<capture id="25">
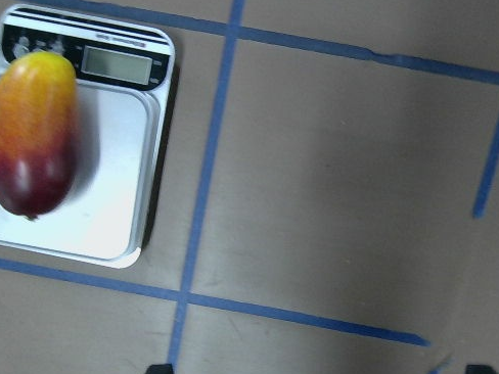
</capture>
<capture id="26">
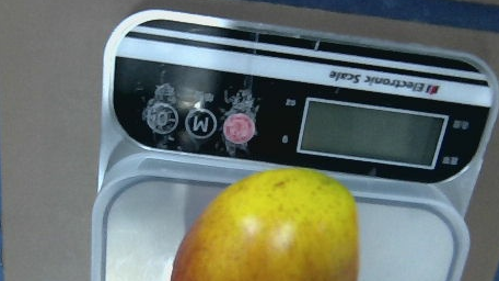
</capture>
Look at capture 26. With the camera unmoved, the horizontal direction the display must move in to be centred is left.
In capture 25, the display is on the left.
